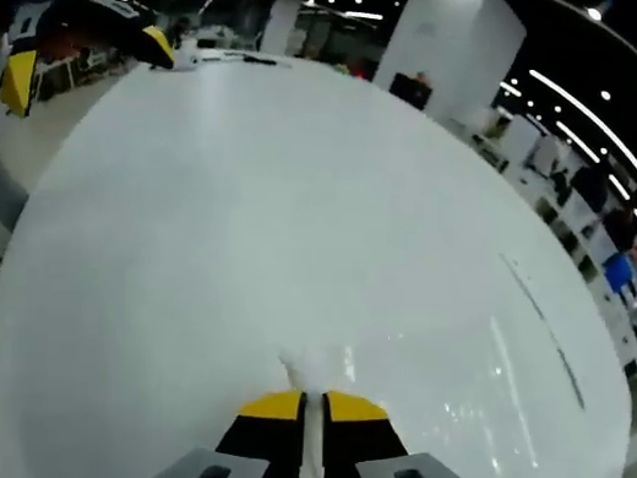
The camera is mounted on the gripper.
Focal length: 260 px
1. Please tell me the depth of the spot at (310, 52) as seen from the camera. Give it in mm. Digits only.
4482
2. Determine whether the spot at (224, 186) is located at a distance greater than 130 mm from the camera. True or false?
true
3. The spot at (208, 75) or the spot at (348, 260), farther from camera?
spot at (208, 75)
